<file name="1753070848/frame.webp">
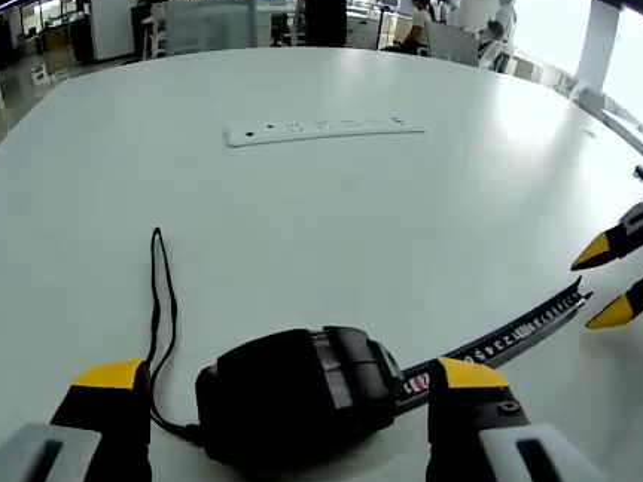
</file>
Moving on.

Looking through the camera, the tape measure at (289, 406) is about 90 millimeters away.
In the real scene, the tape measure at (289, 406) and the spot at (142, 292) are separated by 161 millimeters, point to point.
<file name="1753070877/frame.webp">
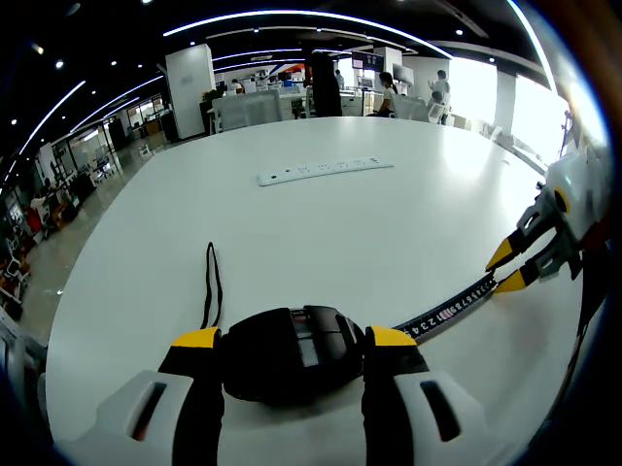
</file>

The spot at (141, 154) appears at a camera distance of 3612 millimeters.
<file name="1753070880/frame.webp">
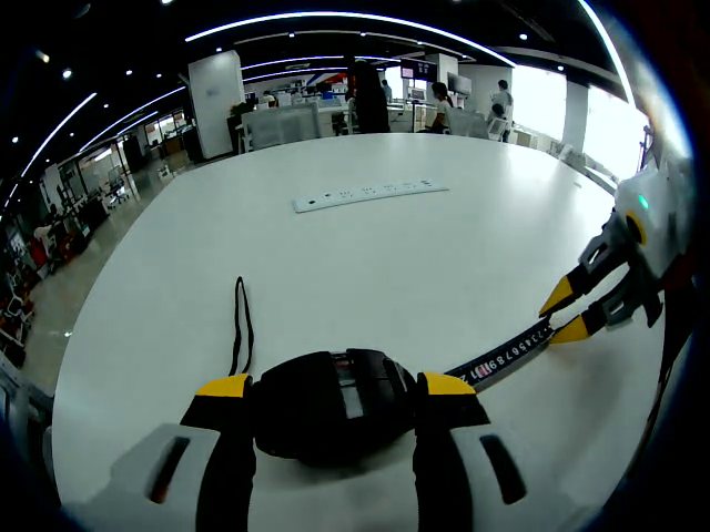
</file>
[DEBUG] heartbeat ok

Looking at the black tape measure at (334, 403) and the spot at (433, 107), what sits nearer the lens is the black tape measure at (334, 403).
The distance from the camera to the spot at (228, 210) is 392 millimeters.
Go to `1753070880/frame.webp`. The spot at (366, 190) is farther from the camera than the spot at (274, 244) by 109 millimeters.
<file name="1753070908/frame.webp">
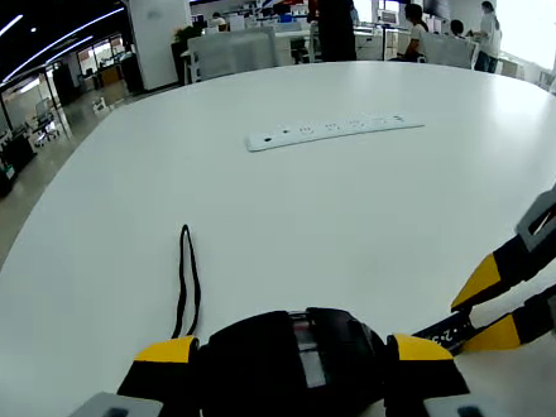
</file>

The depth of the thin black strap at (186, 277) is 213 millimeters.
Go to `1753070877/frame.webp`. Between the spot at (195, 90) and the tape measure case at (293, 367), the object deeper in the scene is the spot at (195, 90).
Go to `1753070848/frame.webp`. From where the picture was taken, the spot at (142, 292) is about 199 millimeters away.
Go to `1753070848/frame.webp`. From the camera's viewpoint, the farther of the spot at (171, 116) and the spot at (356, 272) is the spot at (171, 116).
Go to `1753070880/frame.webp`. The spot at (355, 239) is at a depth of 295 millimeters.
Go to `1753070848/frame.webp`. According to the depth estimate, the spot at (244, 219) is 265 millimeters from the camera.
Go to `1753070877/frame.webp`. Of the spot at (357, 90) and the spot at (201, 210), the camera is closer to the spot at (201, 210).
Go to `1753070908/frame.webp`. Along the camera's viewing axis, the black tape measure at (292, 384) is 70 millimeters out.
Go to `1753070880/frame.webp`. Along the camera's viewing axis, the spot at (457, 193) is 401 millimeters out.
